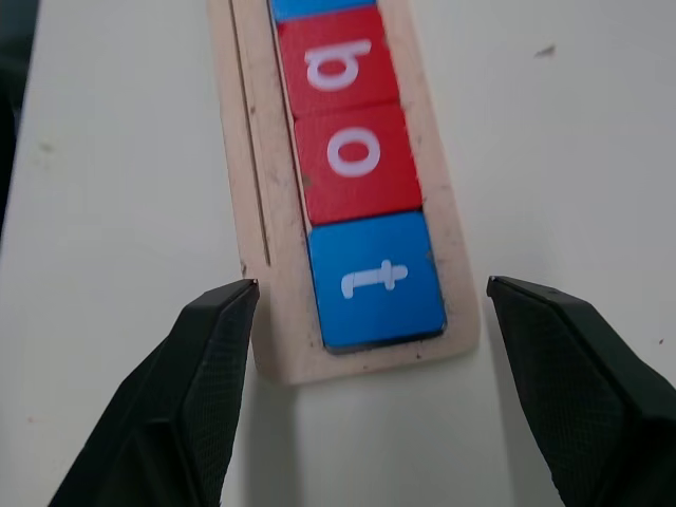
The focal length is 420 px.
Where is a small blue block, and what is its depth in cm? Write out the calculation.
Pixel: (376, 284)
Edges: (366, 220), (386, 341)
Span in the image = √((386 - 366)² + (341 - 220)²) = 123 px
Physical span ≈ 3.2 cm
Distance from the camera = focal length × physical span / span in the image = 420 × 3.2 / 123 = 10.9 cm
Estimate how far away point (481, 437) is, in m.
0.11
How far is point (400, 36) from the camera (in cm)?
12.6
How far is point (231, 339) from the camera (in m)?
0.08
